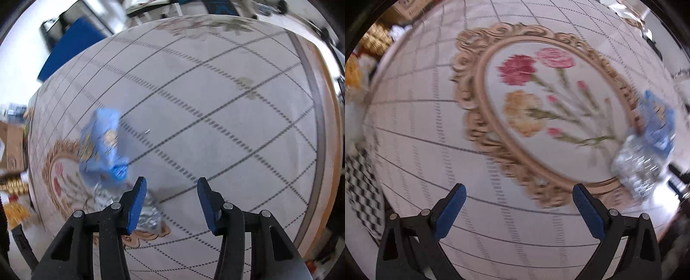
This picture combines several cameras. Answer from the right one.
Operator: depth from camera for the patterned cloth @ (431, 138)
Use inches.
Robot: ~5.6 inches.
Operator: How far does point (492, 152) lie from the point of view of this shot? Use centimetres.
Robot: ~13.6 centimetres.
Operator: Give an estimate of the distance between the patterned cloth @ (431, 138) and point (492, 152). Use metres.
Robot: ~0.086 metres.
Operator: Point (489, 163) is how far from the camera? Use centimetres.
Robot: ~13.7 centimetres.
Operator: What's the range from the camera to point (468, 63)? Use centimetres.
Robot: ~13.6 centimetres.
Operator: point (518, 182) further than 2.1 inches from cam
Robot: Yes.
